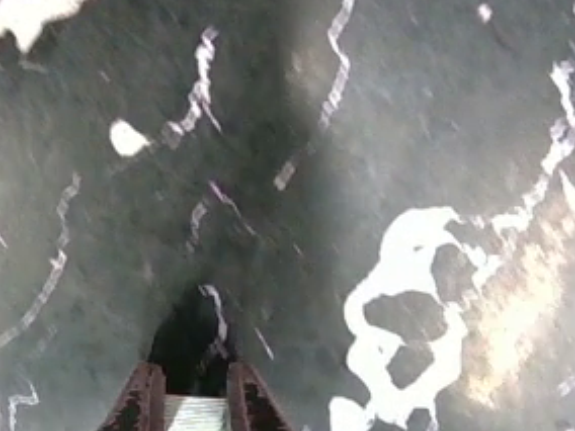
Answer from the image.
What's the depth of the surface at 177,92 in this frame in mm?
roughly 137 mm

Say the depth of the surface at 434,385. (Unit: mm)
roughly 159 mm

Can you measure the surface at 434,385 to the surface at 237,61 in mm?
roughly 74 mm

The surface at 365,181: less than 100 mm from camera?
nope

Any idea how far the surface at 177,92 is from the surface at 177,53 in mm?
roughly 6 mm

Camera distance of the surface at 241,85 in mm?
roughly 138 mm

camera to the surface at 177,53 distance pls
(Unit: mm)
roughly 136 mm

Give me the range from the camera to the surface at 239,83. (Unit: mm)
roughly 138 mm

